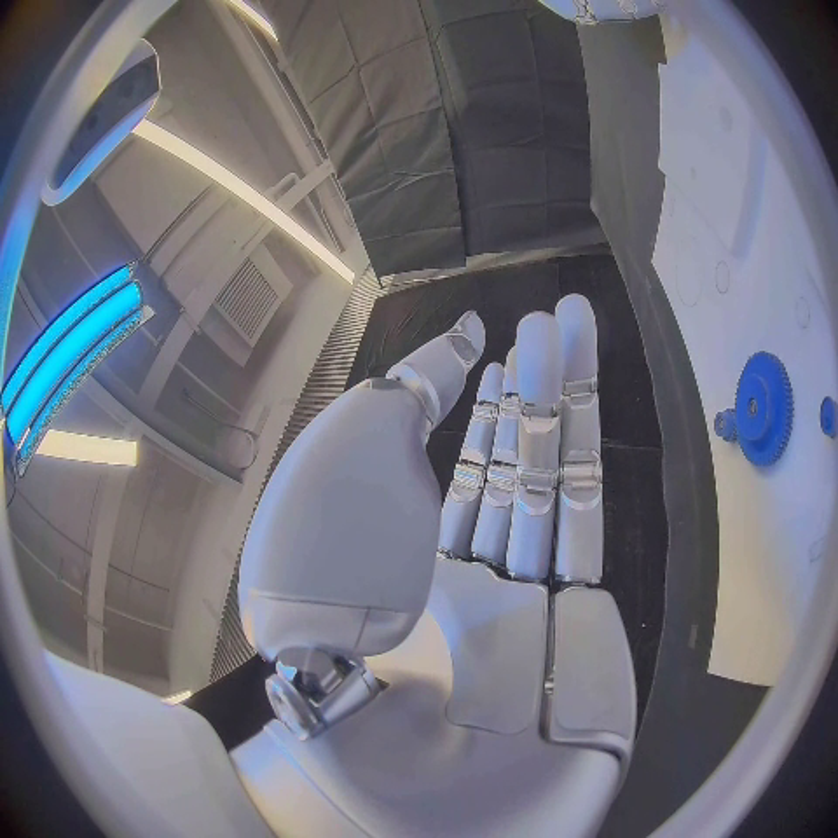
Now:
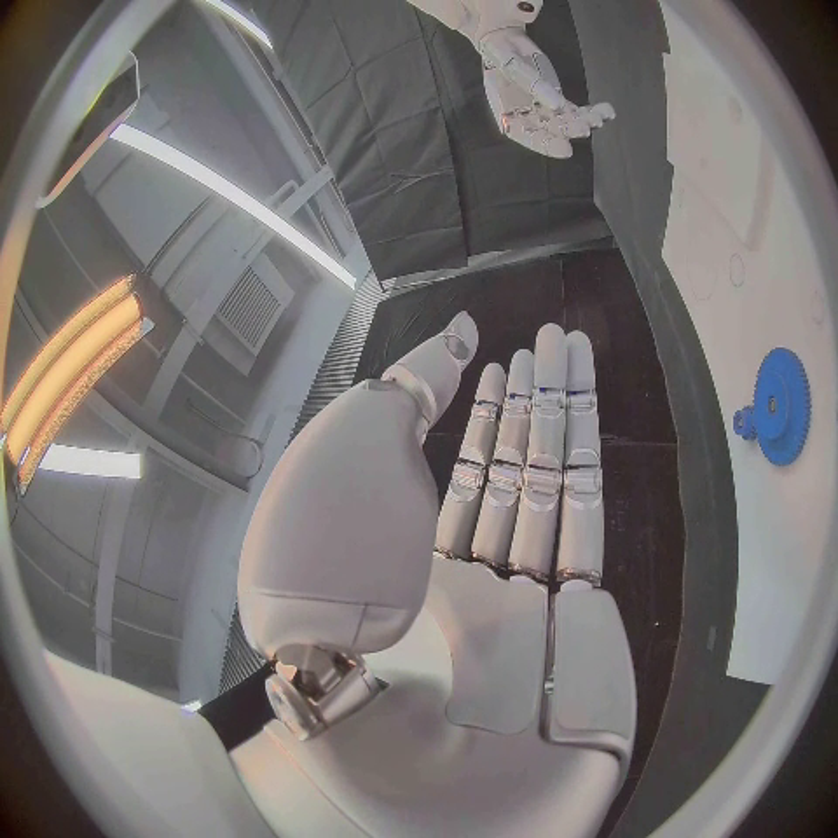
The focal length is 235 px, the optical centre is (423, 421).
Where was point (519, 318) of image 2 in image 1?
[515, 319]
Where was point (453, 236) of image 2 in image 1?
[452, 236]
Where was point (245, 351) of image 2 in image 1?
[241, 343]
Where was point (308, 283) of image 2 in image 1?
[306, 277]
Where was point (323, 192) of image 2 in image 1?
[324, 186]
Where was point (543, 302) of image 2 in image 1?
[539, 305]
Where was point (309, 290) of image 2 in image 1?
[308, 284]
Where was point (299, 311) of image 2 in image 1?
[297, 304]
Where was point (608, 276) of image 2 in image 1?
[604, 282]
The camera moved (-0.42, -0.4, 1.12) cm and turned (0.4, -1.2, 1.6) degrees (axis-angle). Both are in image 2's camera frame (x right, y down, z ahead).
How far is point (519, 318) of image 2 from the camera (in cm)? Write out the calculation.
In image 1: (515, 319)
Lens distortion: too large to triangulate
Depth ≈ 90.0 cm
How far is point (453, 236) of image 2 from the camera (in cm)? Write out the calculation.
In image 1: (452, 236)
Lens distortion: too large to triangulate
Depth ≈ 111.2 cm
